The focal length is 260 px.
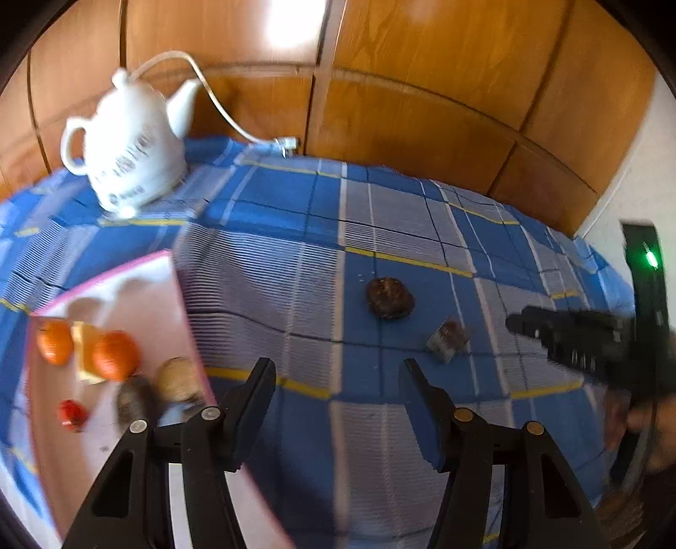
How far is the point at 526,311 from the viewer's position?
8.02 inches

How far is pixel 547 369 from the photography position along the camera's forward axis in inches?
9.04

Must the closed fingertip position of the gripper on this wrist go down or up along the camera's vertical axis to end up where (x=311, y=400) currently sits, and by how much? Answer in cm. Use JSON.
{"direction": "down", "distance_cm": 3.9}

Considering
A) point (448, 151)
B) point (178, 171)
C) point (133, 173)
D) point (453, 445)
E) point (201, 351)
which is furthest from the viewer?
point (448, 151)

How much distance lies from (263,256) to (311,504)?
21.9cm

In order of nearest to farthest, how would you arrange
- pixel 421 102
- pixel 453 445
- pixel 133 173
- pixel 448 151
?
1. pixel 453 445
2. pixel 133 173
3. pixel 421 102
4. pixel 448 151

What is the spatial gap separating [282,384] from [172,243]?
19.1 centimetres

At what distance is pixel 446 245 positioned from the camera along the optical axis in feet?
1.041

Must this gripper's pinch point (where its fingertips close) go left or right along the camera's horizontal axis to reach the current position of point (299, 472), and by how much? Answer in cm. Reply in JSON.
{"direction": "left", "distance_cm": 2.2}

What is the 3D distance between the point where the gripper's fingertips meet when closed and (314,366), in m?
0.069

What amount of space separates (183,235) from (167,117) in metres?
0.166

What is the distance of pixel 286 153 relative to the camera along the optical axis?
0.390m

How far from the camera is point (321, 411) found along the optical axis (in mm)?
167

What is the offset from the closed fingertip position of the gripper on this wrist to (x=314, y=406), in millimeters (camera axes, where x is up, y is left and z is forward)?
(-42, 15, 37)

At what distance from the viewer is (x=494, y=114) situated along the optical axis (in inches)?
12.48

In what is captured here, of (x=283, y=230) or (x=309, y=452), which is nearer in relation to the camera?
(x=309, y=452)

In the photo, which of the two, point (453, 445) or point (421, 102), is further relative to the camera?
point (421, 102)

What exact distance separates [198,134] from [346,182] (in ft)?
0.984

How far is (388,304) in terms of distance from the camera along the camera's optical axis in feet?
0.721

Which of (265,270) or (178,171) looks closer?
(265,270)

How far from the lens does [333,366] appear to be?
198mm

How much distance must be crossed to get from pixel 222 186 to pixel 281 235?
136 millimetres

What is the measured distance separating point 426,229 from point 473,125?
0.251 metres

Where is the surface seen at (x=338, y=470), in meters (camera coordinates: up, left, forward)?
(-0.110, -0.001, 0.135)

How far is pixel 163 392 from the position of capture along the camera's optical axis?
0.130 metres

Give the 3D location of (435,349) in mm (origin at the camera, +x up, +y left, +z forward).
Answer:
(-47, -85, 207)

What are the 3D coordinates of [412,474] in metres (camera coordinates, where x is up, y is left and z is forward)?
(-0.133, -0.057, 0.152)
